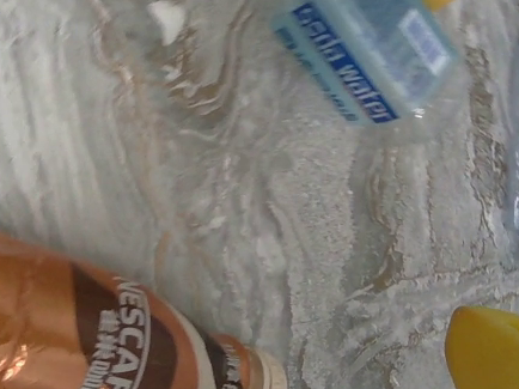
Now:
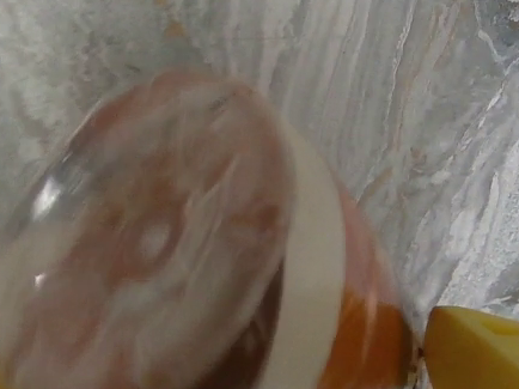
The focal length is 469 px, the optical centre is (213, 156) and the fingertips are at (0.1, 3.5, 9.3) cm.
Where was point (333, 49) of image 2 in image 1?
[75, 182]
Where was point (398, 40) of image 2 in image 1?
[120, 159]
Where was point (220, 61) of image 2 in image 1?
[4, 215]
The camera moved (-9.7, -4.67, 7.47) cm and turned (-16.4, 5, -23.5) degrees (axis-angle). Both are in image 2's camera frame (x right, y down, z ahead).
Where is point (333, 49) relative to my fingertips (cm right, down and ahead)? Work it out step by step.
In image 1: (75, 182)
Lens distortion: small
Without the rotation = (75, 182) rotated by (16.4, -5, 23.5) degrees = (53, -23)
Disparity in x = 53 − 333 = -280 px
Pixels from centre = 53 − 213 = -160 px
Depth = (focal length × move right − pixels from centre × move ahead) / disparity = (469 × (-9.7) − (-160) × 7.47) / (-280) = (-4549.3 − (-1195.2)) / (-280) = -3354.1 / (-280) = 12.0 cm
Right of the camera = (x − centre x) × depth / focal length = (333 − 213) × 12.0 / 469 = 3.1 cm
Down from the camera = (y − centre y) × depth / focal length = (49 − 156) × 12.0 / 469 = -2.7 cm
Offset = (right, down, depth) − fingertips = (3.1, -2.7, 12.0) − (0.1, 3.5, 9.3) = (3.0, -6.2, 2.7) cm
Between the fingers? no
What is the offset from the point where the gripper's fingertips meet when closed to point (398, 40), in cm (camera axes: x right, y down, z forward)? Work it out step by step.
In image 1: (120, 159)
Lens distortion: small
Without the rotation = (120, 159) rotated by (16.4, -5, 23.5) degrees = (107, -26)
Disparity in x = 107 − 398 = -291 px
Pixels from centre = 107 − 213 = -106 px
Depth = (focal length × move right − pixels from centre × move ahead) / disparity = (469 × (-9.7) − (-106) × 7.47) / (-291) = (-4549.3 − (-791.82)) / (-291) = -3757.48 / (-291) = 12.9 cm
Right of the camera = (x − centre x) × depth / focal length = (398 − 213) × 12.9 / 469 = 5.1 cm
Down from the camera = (y − centre y) × depth / focal length = (40 − 156) × 12.9 / 469 = -3.2 cm
Offset = (right, down, depth) − fingertips = (5.1, -3.2, 12.9) − (0.1, 3.5, 9.3) = (5.0, -6.7, 3.6) cm
Between the fingers? no
